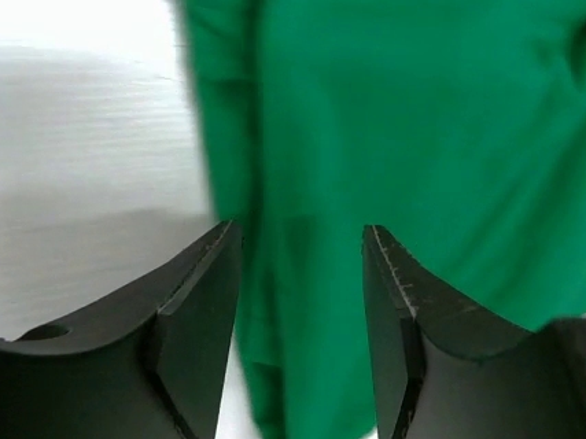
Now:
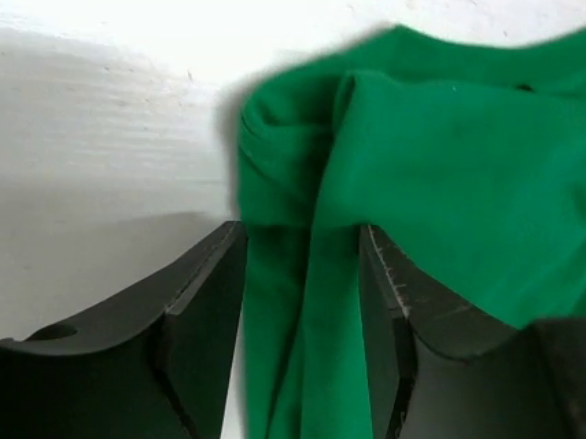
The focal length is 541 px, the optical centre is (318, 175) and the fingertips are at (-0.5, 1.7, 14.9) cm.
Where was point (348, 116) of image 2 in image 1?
out of view
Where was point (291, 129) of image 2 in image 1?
out of view
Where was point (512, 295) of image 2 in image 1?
[477, 151]
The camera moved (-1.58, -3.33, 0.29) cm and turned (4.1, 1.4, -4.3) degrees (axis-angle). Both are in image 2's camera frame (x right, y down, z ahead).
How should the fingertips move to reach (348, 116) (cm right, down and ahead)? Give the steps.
In image 1: out of view, so can't triangulate
Estimated depth ~ 14.8 cm
Right of the camera = (x - centre x) * depth / focal length = (348 - 318) * 14.8 / 541 = 0.8 cm
Down from the camera = (y - centre y) * depth / focal length = (116 - 175) * 14.8 / 541 = -1.6 cm
From the fingertips = (right, down, depth) - fingertips = (0.8, -1.6, 14.8) - (-0.5, 1.7, 14.9) = (1.3, -3.3, -0.1) cm
Between the fingers? no
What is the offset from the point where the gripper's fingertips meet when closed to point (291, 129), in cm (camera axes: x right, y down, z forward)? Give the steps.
In image 1: out of view, so can't triangulate
Estimated depth ~ 15.6 cm
Right of the camera = (x - centre x) * depth / focal length = (291 - 318) * 15.6 / 541 = -0.8 cm
Down from the camera = (y - centre y) * depth / focal length = (129 - 175) * 15.6 / 541 = -1.3 cm
From the fingertips = (right, down, depth) - fingertips = (-0.8, -1.3, 15.6) - (-0.5, 1.7, 14.9) = (-0.3, -3.0, 0.7) cm
Between the fingers? no
